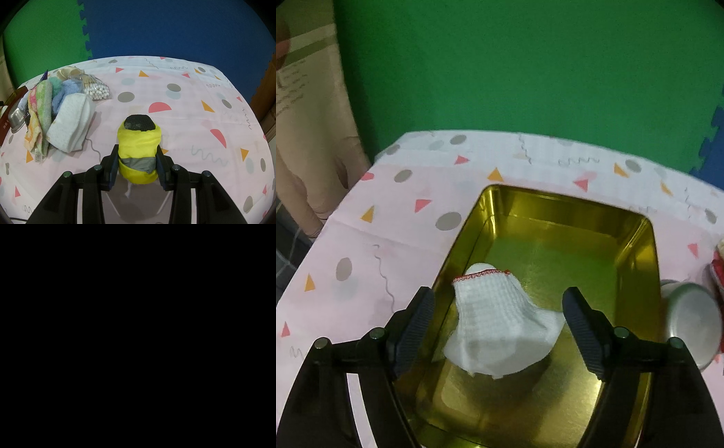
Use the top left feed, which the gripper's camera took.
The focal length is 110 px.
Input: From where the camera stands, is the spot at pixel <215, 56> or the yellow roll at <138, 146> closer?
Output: I'd say the yellow roll at <138, 146>.
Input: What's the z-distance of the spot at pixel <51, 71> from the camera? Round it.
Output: Roughly 36 cm from the viewpoint.
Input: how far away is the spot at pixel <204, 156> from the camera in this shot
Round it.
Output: Approximately 11 cm.
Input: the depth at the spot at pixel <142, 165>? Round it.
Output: Maybe 9 cm.
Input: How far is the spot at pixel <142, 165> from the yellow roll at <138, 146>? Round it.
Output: It's about 2 cm.
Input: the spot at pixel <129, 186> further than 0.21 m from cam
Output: nope
